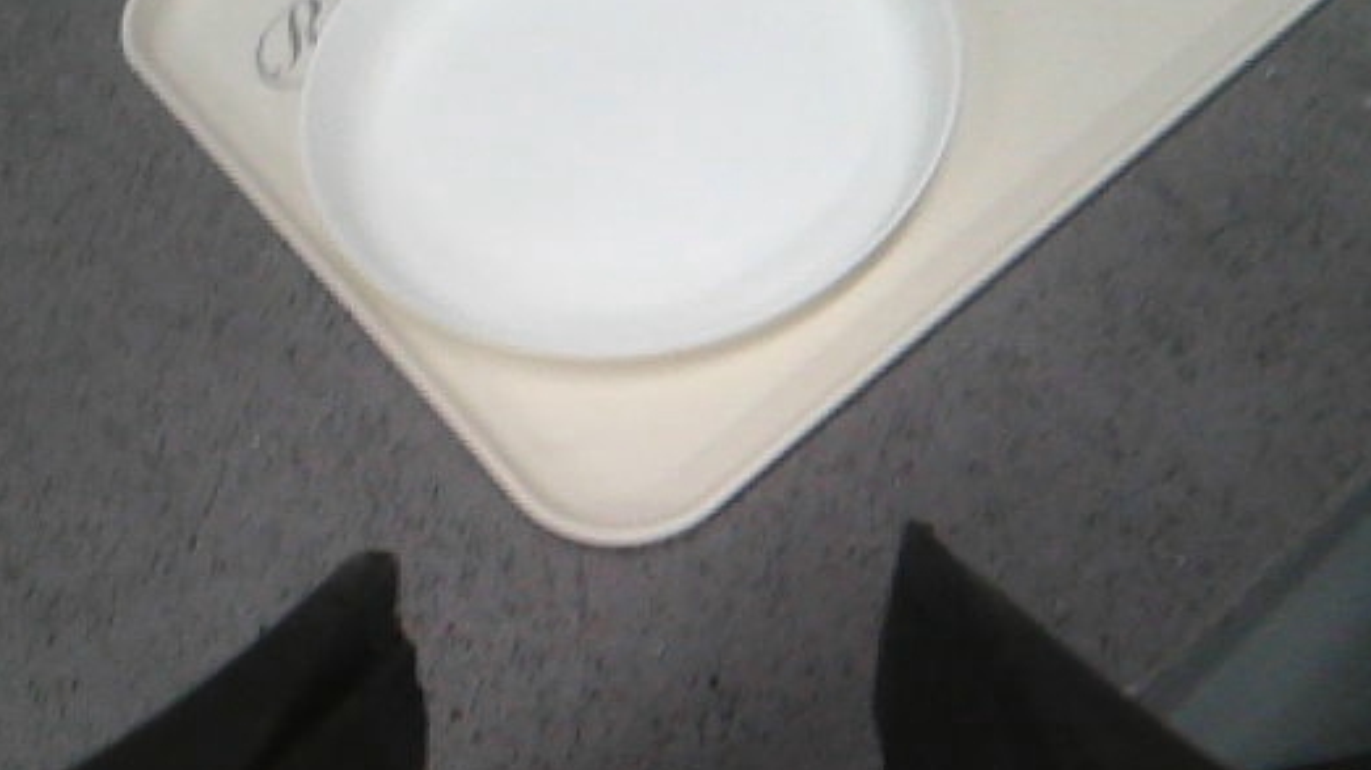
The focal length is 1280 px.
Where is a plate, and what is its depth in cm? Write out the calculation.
Pixel: (633, 95)
Edge pixels: (305, 98), (955, 98)
Span in the image = 955 - 305 = 650 px
Actual span: about 18.2 cm
Depth = focal length * actual span / span in the image = 1280 * 18.2 / 650 = 35.8 cm
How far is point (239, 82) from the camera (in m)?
0.40
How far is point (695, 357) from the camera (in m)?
0.33
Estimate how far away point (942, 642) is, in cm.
10.6
